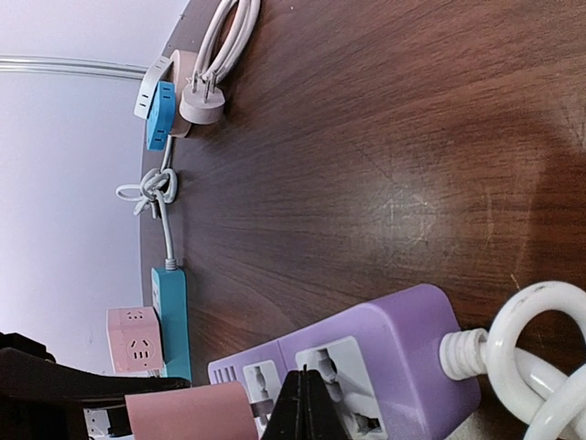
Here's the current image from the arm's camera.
Which has the larger distance to the camera, the spot at [424, 147] or the spot at [67, 189]?
The spot at [67, 189].

Give me the depth of the spot at [301, 291]. (Unit: inches)
Roughly 6.0 inches.

closer to camera: the spot at [349, 313] or the spot at [138, 313]?
The spot at [349, 313].

Which is farther from the spot the photo was taken from, the spot at [264, 177] or the spot at [91, 217]?
The spot at [91, 217].

Let me check the distance from the spot at [424, 147] to the spot at [264, 177]. (Unit: inches)
Roughly 4.2 inches.

